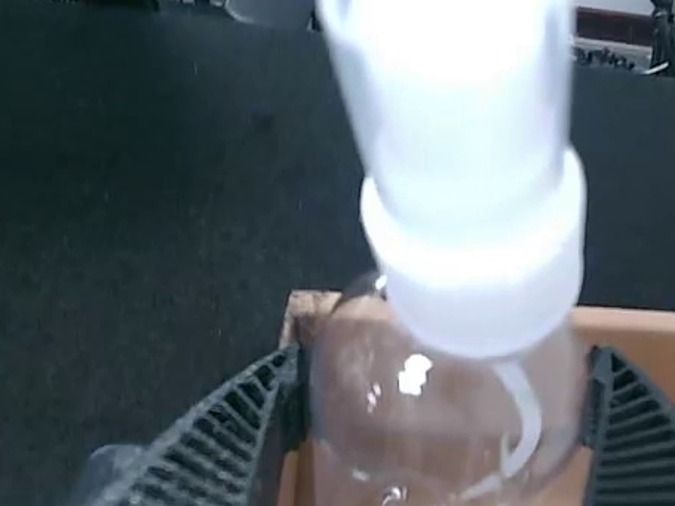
30 centimeters: is the spot at pixel (x=247, y=356) farther than that from the camera? Yes or no?
=> No
Say how far the spot at pixel (x=334, y=261) is from the spot at pixel (x=160, y=300). No need to be exact.
=> ~5 centimeters
Please give distance of the spot at pixel (x=12, y=215) from the spot at pixel (x=288, y=135). No need to be exact.
=> ~9 centimeters
What depth would a depth sensor at the camera report for the spot at pixel (x=334, y=261)? No need to be exact.
=> ~21 centimeters
Find the distance between the spot at pixel (x=227, y=166) and the spot at pixel (x=247, y=356). No need to be exact.
=> ~7 centimeters
What distance separates the spot at pixel (x=227, y=166) from the camera? No need to be exact.
=> ~23 centimeters
Please report the distance between the lens and the spot at pixel (x=152, y=371). No need to be exact.
=> ~19 centimeters
how far away is the spot at pixel (x=160, y=300) from the camera in this shot
No need to be exact.
=> ~20 centimeters
